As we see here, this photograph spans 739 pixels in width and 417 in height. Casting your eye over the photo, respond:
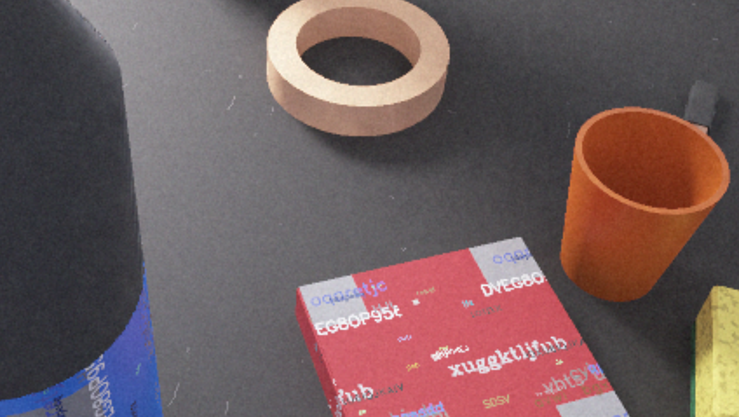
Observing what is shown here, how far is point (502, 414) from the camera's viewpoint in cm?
44.3

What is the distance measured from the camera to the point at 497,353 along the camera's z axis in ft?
1.52

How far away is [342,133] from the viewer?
58.0 centimetres

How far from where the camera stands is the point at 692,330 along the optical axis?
0.51 meters

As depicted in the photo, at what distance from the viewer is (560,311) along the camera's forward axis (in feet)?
1.58

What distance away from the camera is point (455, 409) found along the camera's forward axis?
1.450ft
